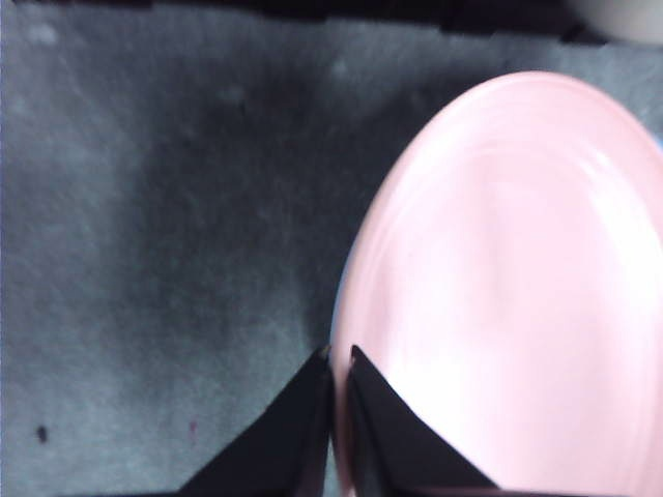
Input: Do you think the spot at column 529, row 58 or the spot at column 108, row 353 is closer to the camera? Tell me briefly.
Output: The spot at column 108, row 353, it seems.
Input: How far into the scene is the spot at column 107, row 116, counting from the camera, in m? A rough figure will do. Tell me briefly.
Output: Maybe 0.16 meters.
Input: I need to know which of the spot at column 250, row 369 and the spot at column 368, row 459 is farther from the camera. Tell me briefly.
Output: Probably the spot at column 250, row 369.
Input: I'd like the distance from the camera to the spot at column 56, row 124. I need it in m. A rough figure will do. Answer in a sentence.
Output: Its depth is about 0.15 meters.
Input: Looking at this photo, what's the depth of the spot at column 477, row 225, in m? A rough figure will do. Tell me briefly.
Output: About 0.15 meters.
